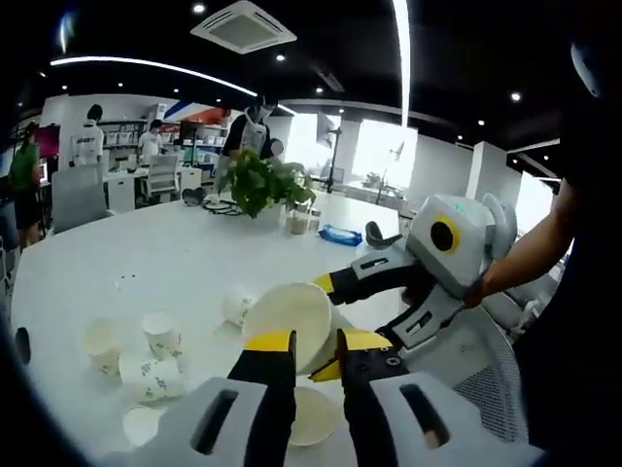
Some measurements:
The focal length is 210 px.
How far would I have to move to get from the surface at 179,115 to the surface at 381,121 in a straight line?

5.77 metres

What's the distance from my viewpoint to the surface at 370,200?

3.39 metres

Work out which of the surface at 366,58 and the surface at 179,115 is closer to the camera.

the surface at 366,58

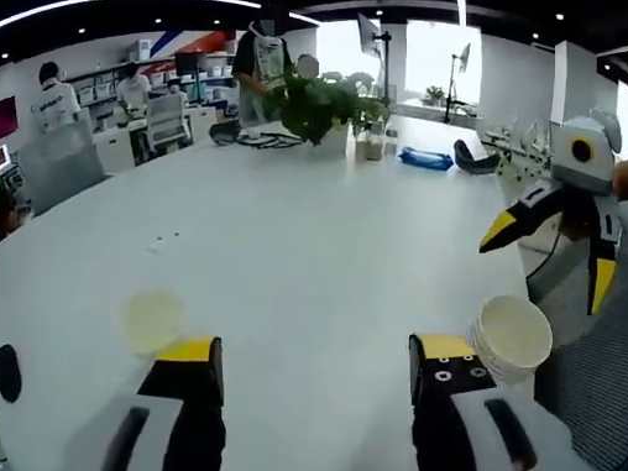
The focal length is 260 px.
How far would I have to move to get from the surface at 286,237 to the surface at 408,27 in a straight line?

5.98 metres

What's the distance from my viewpoint to the surface at 166,282?

0.34 metres

Work out which of the surface at 130,46 and the surface at 408,27 is closer to the camera.

the surface at 130,46

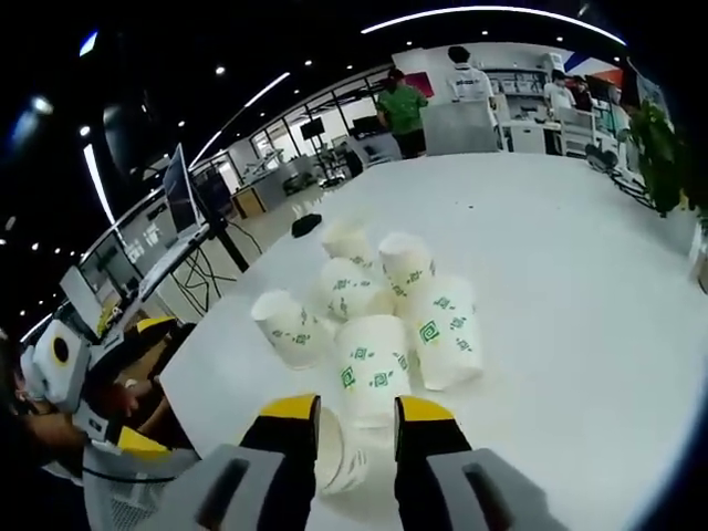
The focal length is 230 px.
How far would I have to move to get from the surface at 440,418 to the surface at 361,86 in a straight line?

5.92 metres

What's the distance from my viewpoint to the surface at 301,127?

3.70 metres

Work out which of the surface at 361,86 and the surface at 541,384 is closer to the camera.

the surface at 541,384

